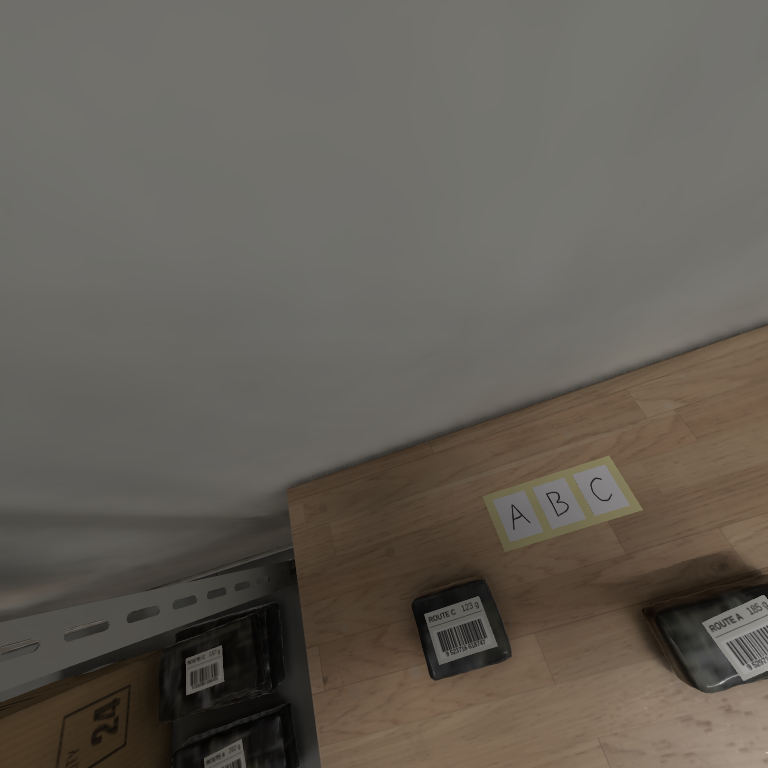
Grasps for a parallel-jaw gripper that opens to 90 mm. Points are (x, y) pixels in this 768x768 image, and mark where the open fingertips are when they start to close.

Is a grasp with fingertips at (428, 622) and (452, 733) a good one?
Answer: No

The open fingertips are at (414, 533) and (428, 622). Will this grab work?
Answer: No

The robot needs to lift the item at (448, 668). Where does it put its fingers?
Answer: [[435, 576], [459, 676]]

